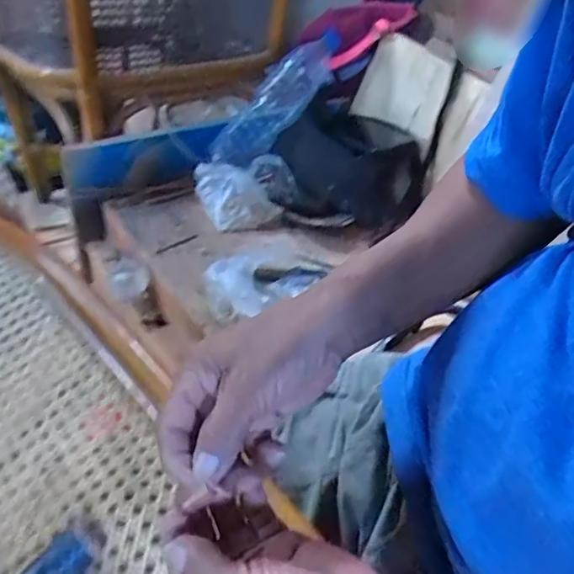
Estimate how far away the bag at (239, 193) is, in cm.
85.7
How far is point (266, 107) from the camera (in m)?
0.874
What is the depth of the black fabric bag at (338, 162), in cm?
90.2
